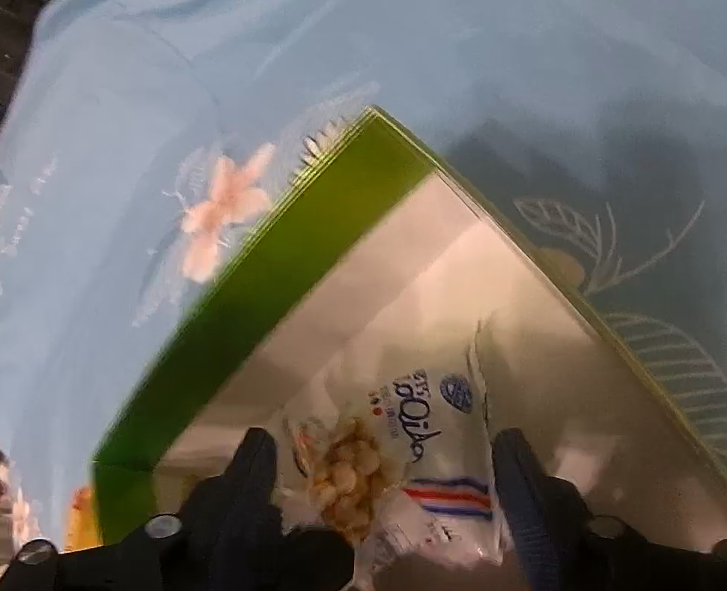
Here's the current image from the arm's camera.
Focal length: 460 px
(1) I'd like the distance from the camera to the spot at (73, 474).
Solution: That's 38.1 centimetres.
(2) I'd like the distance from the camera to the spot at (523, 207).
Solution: That's 17.0 centimetres.
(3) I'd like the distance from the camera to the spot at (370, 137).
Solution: That's 13.3 centimetres.
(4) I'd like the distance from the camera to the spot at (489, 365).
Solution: That's 15.4 centimetres.
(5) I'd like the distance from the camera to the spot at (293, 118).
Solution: That's 29.1 centimetres.
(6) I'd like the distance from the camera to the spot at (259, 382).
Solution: That's 19.3 centimetres.
